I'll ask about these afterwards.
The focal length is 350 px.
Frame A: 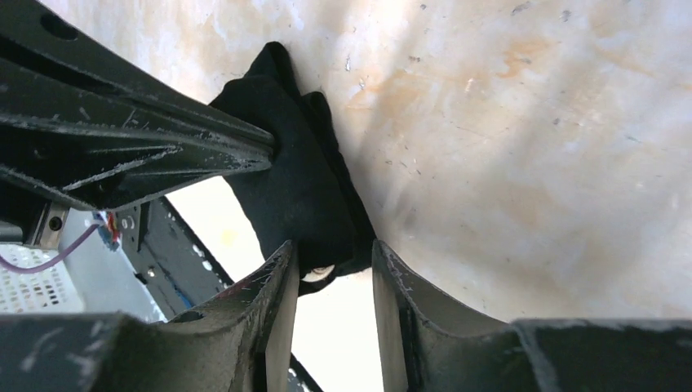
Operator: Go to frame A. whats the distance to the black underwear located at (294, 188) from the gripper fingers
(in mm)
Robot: 30 mm.
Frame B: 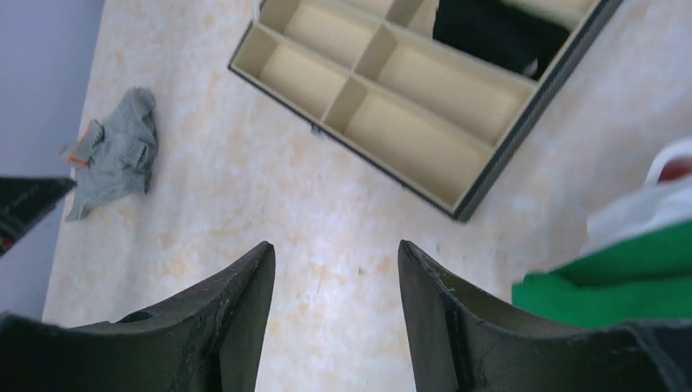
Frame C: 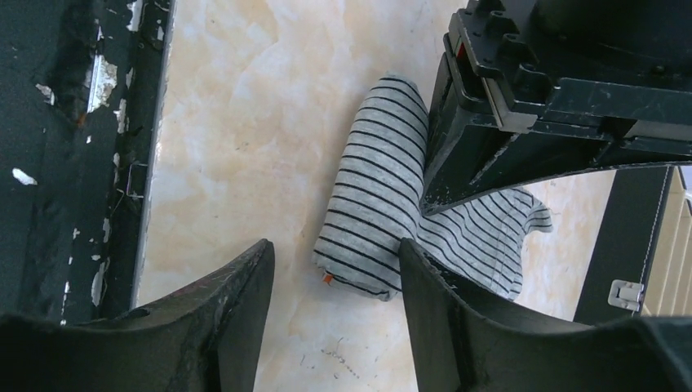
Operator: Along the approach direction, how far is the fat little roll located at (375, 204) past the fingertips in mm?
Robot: 15 mm.
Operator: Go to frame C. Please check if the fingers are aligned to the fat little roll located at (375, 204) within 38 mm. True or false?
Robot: True.
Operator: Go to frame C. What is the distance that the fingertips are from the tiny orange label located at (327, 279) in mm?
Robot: 20 mm.
